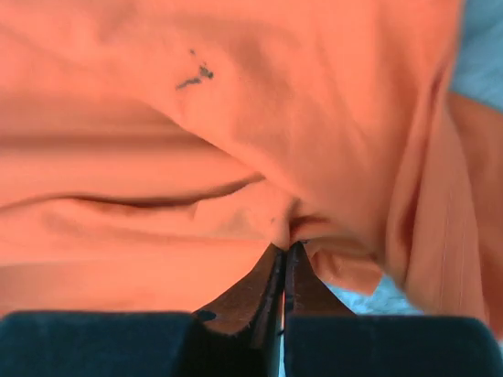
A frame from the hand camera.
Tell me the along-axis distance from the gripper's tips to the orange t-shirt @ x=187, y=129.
About 34mm, forward only.
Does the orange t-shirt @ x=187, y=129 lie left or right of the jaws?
left
